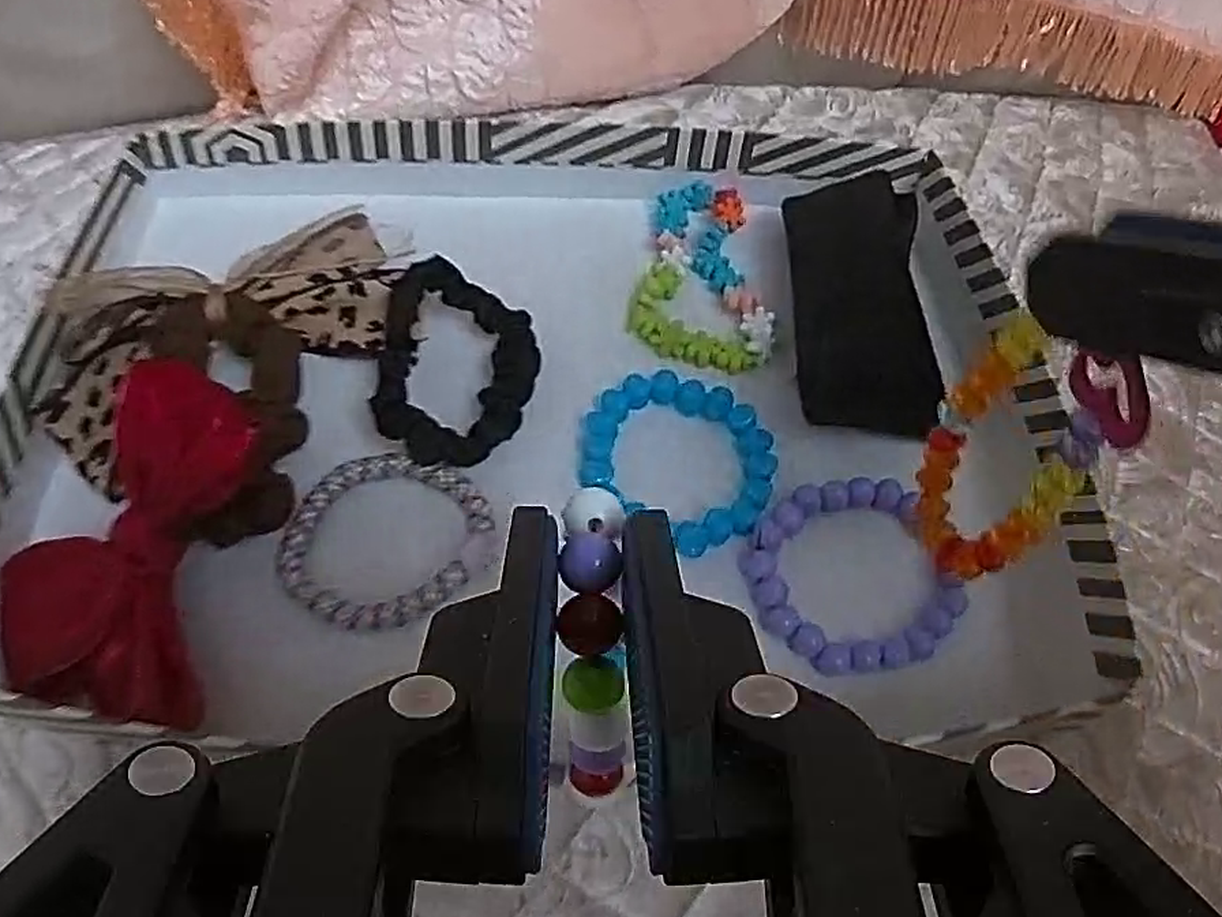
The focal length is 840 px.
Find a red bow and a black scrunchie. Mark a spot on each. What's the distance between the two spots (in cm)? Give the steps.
Red bow: pixel (89, 612), depth ~ 18.7 cm
Black scrunchie: pixel (513, 371), depth ~ 26.5 cm
Gap in the image plane ~ 12.5 cm
Depth gap = 26.5 - 18.7 = 7.8 cm
Straight-line distance = sqrt(gap in the image plane**2 + depth gap**2) = sqrt(12.5**2 + 7.8**2) = 14.7 cm
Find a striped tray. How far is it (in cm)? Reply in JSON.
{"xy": [528, 205], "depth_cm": 33.0}
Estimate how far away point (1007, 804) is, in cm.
6.0
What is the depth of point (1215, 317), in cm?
9.1
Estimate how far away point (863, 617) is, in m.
0.222
